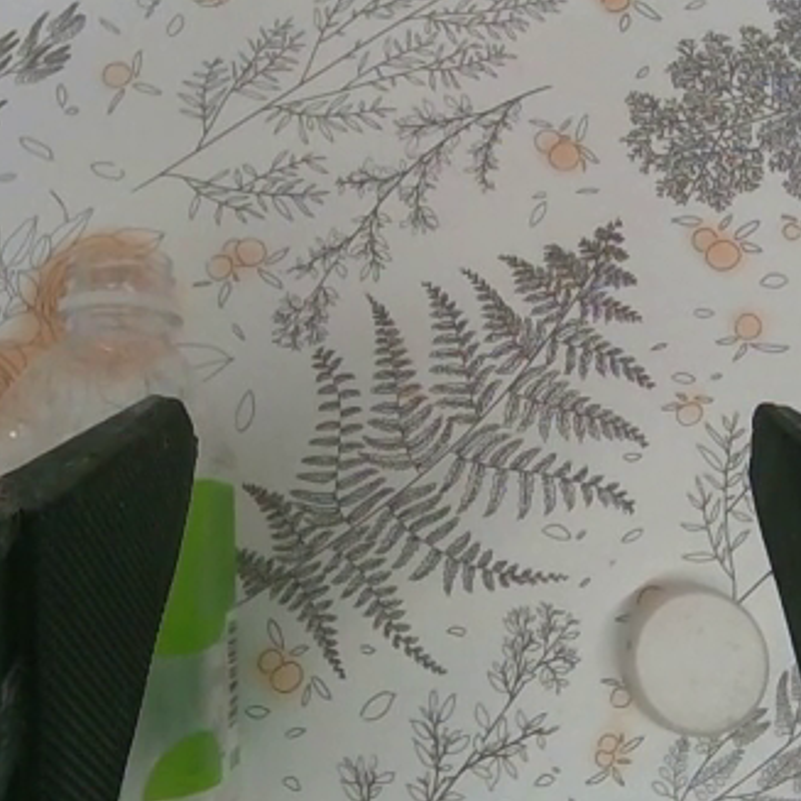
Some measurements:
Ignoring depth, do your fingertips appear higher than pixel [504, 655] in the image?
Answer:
yes
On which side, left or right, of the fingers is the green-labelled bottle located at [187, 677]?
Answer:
left
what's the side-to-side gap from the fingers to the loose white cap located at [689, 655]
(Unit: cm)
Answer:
6.2 centimetres right
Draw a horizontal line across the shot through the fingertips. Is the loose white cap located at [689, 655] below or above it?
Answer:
below
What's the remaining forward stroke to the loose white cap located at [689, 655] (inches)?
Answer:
0.5 inches
